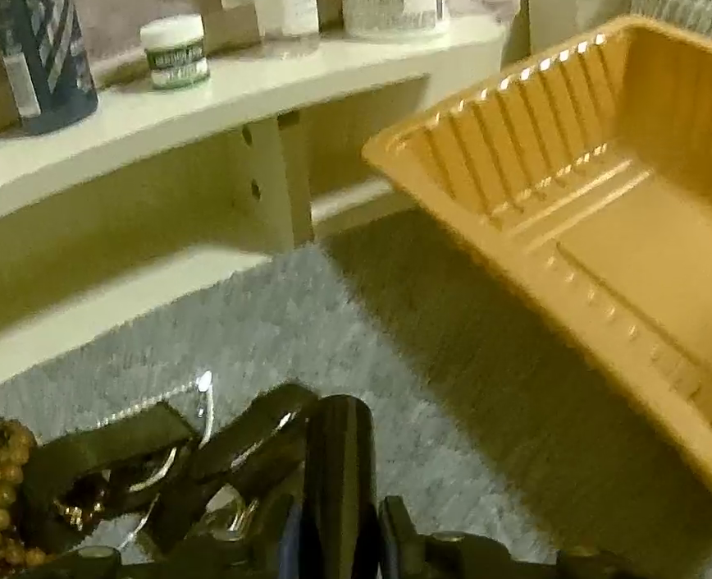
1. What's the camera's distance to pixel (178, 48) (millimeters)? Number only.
263
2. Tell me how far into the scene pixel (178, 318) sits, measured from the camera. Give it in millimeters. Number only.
277
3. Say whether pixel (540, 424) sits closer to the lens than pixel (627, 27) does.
yes
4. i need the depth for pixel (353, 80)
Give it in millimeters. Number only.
279
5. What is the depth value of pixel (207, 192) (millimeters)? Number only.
360
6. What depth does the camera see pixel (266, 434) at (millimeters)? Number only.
189
